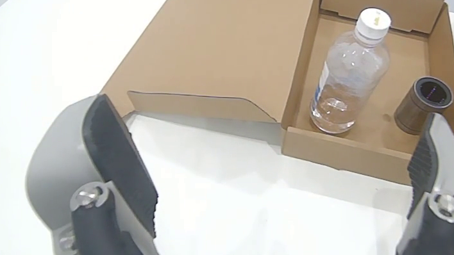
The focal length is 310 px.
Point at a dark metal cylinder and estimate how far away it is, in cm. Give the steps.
Location: (424, 103)
Edge pixels: (397, 125), (444, 83)
Apparent size = sqrt((444 - 397)^2 + (125 - 83)^2) = 63 px
True size: about 8.3 cm
Distance from the camera = focal length * true size / apparent size = 310 * 8.3 / 63 = 40.8 cm
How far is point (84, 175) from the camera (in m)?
0.089
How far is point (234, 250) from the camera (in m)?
0.333
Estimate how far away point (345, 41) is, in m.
0.318
